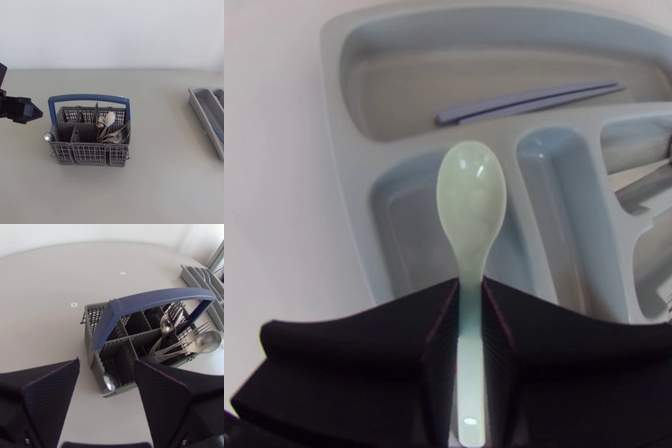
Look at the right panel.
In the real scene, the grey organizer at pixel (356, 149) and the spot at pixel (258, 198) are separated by 2.7 in, point to point.
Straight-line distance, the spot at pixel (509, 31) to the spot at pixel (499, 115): 2.4 in.
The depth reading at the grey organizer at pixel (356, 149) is 4.4 in.
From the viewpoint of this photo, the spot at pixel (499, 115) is 6.4 in away.
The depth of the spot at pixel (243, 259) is 4.9 in.
